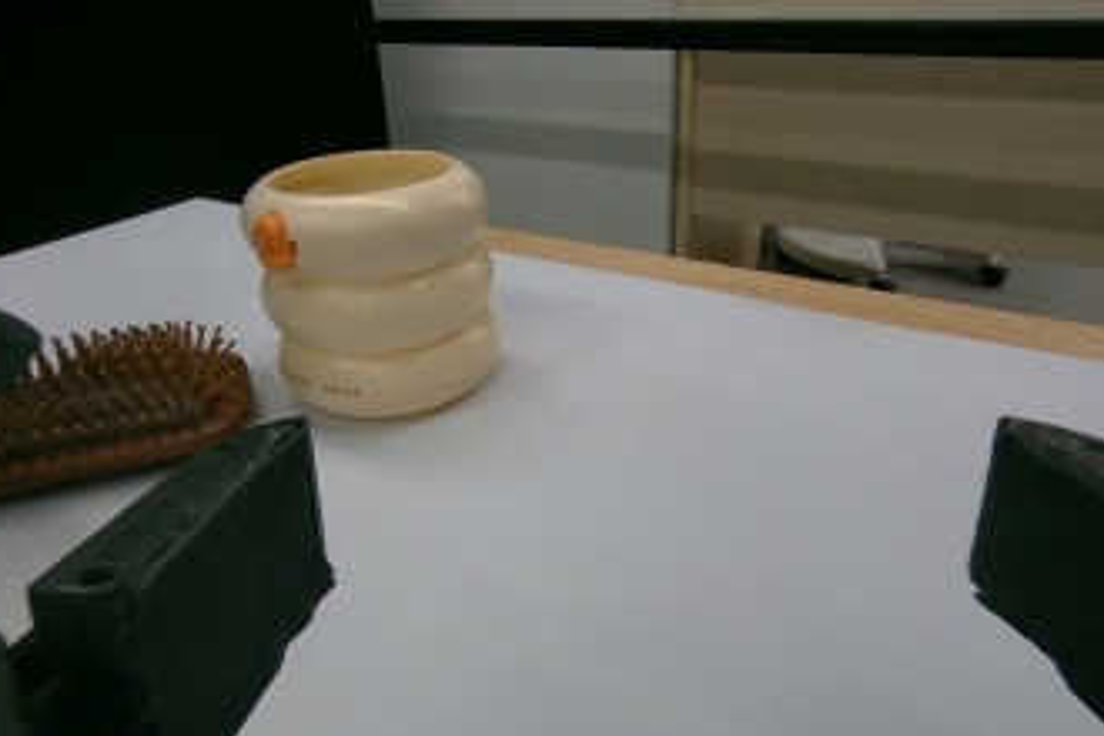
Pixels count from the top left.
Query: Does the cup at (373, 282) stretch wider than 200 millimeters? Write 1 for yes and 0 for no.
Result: 0
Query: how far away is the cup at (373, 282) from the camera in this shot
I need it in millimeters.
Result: 288
